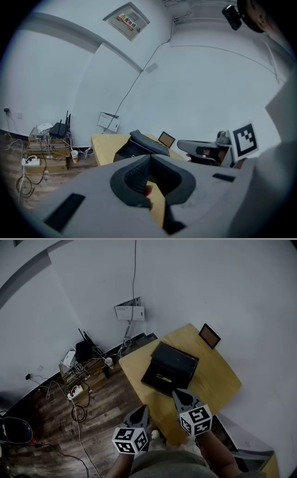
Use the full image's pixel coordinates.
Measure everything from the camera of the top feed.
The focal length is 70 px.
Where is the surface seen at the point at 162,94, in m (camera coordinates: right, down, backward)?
(0.162, -0.280, -0.791)

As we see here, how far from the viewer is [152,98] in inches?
34.00

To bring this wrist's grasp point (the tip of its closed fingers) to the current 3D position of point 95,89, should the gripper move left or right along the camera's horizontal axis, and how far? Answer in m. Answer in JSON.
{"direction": "left", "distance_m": 0.624}

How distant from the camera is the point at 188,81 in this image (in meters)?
0.64

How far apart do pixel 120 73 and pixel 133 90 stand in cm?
31.0

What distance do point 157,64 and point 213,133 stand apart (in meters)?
1.09

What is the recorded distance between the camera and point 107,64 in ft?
2.04

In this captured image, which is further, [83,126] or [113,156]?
[83,126]

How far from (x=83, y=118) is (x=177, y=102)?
1.11 metres

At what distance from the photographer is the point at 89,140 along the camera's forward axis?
32.35 inches

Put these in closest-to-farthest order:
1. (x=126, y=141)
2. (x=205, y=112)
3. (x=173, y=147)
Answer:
(x=126, y=141), (x=205, y=112), (x=173, y=147)

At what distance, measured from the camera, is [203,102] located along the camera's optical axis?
54.2 centimetres

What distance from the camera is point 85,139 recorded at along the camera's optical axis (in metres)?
0.77

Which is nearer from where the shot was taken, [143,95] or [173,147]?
[173,147]

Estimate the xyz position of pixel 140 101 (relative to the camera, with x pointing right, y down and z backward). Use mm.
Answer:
(-120, -246, -973)

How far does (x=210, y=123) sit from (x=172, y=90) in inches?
19.88

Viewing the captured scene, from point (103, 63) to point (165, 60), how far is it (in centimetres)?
81.9

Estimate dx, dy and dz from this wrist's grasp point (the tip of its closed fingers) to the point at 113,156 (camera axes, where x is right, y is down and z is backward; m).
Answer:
(-0.168, 0.117, -0.170)

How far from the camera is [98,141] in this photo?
310 mm

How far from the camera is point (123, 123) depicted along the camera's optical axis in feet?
3.61

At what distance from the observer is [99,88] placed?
687 millimetres

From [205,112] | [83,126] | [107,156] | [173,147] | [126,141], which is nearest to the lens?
[107,156]

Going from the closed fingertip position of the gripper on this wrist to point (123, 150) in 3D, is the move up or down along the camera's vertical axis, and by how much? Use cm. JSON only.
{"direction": "down", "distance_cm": 10.6}

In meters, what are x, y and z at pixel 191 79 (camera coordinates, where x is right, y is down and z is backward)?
(0.455, -0.415, -0.617)

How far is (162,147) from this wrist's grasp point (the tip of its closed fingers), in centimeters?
31.6

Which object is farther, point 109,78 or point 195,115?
point 109,78

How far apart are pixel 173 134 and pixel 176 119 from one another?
0.492ft
